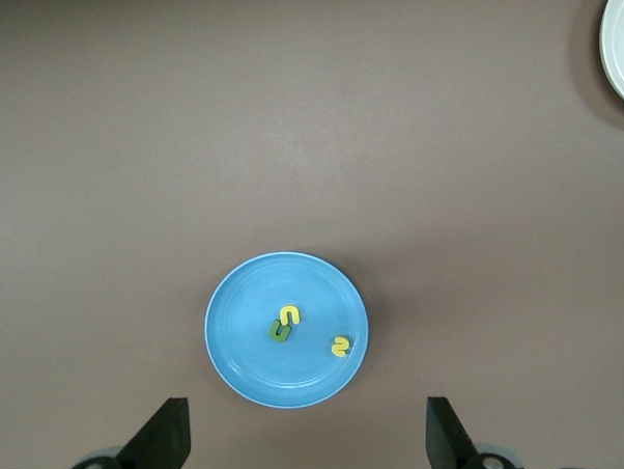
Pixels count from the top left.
the blue plate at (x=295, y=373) offset from the jaw tips along pointing direction ... 34.2 centimetres
the blue plate lateral side vs the fingertips ... Left
